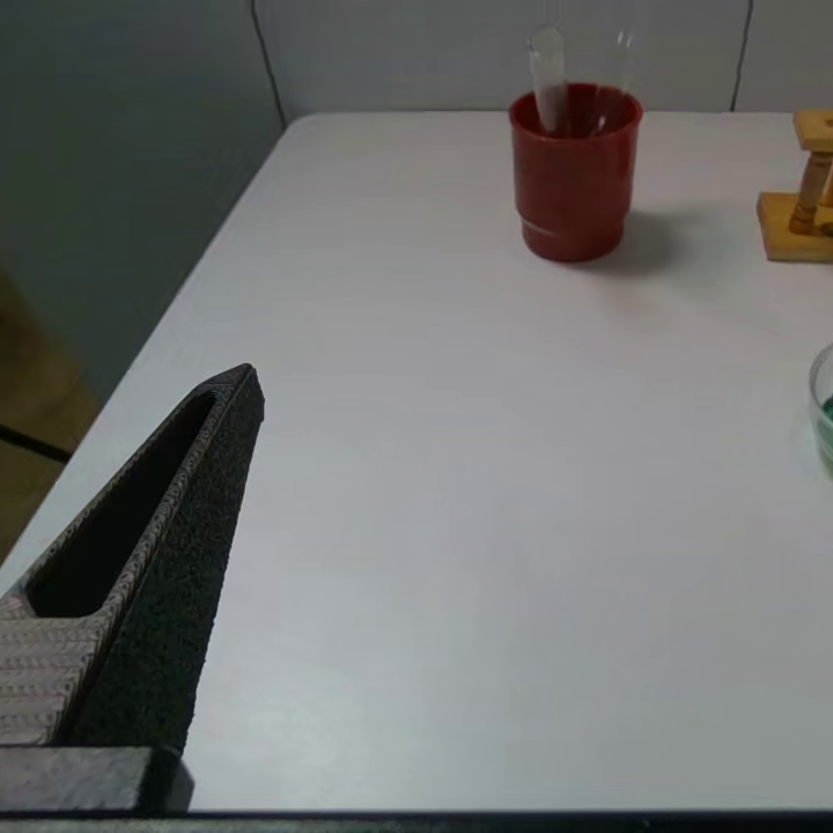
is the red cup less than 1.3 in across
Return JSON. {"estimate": false}
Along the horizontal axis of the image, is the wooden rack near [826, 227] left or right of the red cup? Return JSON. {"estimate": "right"}
